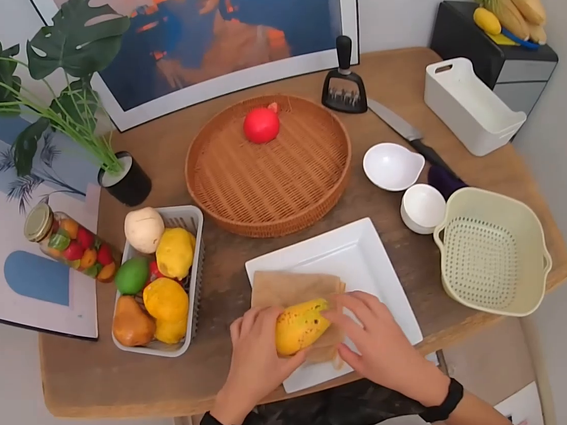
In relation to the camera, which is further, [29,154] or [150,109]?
[150,109]

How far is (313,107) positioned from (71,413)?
0.896m

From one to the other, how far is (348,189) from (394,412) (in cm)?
44.0

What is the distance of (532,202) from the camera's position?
548mm

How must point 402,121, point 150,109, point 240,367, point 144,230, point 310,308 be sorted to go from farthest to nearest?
point 150,109 > point 402,121 > point 144,230 > point 310,308 > point 240,367

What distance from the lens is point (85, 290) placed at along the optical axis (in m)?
0.554

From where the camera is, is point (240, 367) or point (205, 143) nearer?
point (240, 367)

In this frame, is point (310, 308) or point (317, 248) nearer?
point (310, 308)

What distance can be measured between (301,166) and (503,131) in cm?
46.5

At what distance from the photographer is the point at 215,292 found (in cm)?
54.9

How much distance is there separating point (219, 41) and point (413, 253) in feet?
2.061

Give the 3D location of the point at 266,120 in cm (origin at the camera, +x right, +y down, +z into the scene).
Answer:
(-3.5, -20.0, 65.4)

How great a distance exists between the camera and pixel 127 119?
76.9 centimetres

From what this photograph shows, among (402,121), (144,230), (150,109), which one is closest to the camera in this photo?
(144,230)

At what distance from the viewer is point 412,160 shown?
57.4cm

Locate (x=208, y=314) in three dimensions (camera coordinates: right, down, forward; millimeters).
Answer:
(-136, 183, 530)

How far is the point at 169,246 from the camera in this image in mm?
482

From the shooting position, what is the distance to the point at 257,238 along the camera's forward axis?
58.3 centimetres

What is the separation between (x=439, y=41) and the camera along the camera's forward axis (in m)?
0.723

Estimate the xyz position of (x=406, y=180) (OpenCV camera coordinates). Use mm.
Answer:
(234, -63, 561)

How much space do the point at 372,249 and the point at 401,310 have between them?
11.7cm

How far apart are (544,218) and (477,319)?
307mm

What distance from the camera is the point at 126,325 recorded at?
0.421 m
